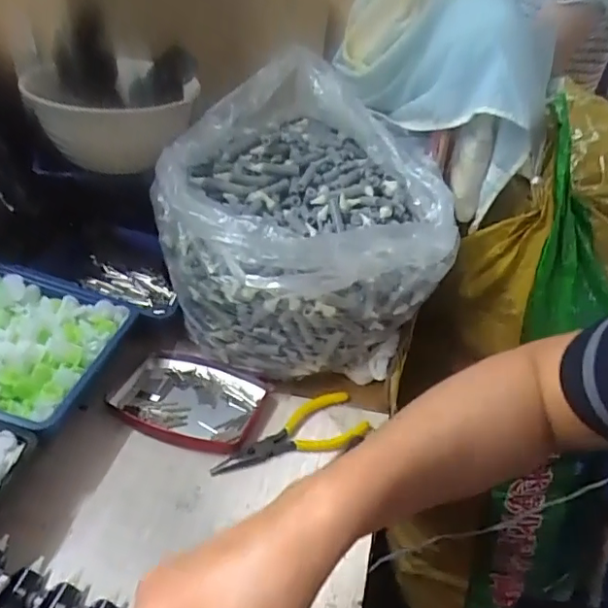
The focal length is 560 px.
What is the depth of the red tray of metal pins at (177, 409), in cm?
46.5
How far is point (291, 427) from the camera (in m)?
0.438
